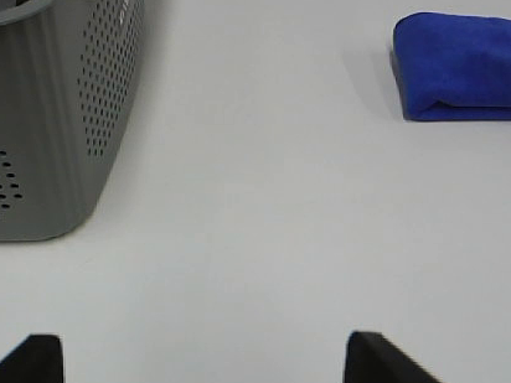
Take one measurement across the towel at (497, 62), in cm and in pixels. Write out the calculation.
Actual size ~ 8.8 cm
Edge pixels: (497, 19), (497, 119)
Apparent size = 119 - 19 = 100 px
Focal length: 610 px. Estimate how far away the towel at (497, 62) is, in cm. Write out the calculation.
Depth = focal length * actual size / apparent size = 610 * 8.8 / 100 = 53.7 cm
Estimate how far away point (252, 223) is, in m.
0.465
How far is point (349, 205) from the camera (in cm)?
47.7
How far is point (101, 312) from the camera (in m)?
0.415
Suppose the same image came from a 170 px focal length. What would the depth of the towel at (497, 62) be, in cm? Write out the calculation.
Depth = focal length * actual size / apparent size = 170 * 8.8 / 100 = 15.0 cm
